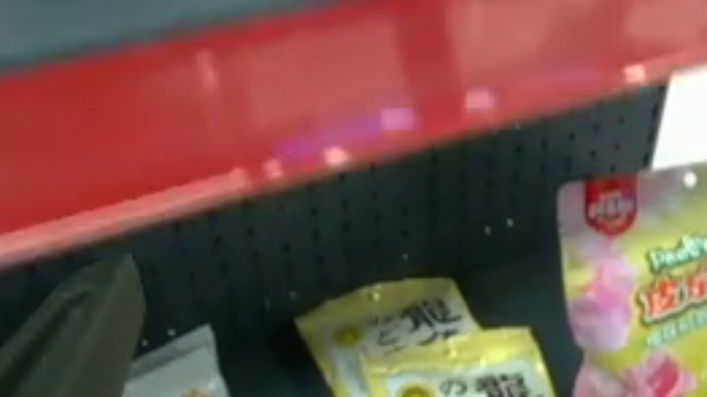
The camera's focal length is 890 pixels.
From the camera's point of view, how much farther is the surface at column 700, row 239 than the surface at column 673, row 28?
It's 0.268 meters deeper.
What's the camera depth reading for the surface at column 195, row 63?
0.230 meters, roughly.
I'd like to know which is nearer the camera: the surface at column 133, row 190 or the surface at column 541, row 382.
The surface at column 133, row 190, by the look of it.
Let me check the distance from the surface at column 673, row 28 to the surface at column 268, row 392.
Close to 0.464 meters.
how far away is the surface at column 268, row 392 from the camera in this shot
Looks like 0.656 meters.
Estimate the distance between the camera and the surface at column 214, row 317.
Around 0.680 meters.
